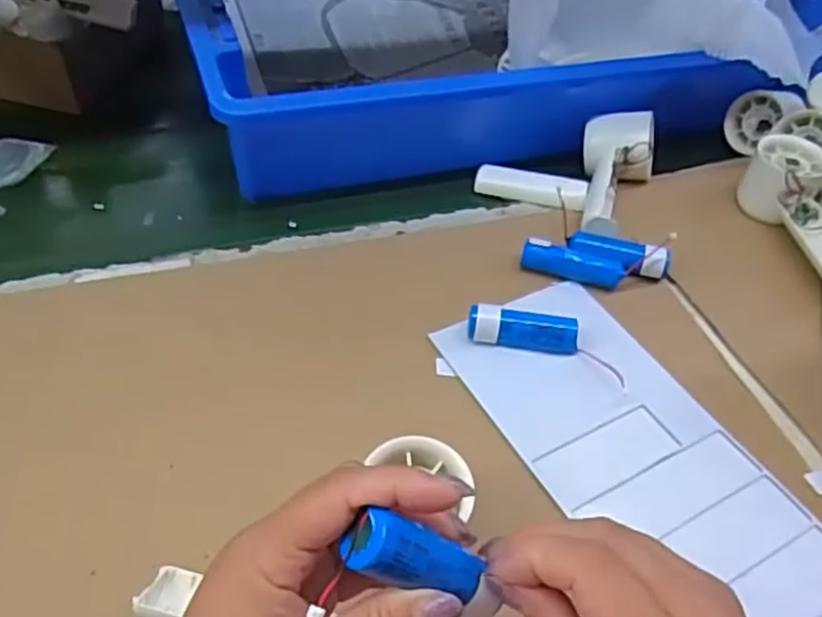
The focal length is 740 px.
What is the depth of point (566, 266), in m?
0.54
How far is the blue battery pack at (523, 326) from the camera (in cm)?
49.6
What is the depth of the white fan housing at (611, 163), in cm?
60.0
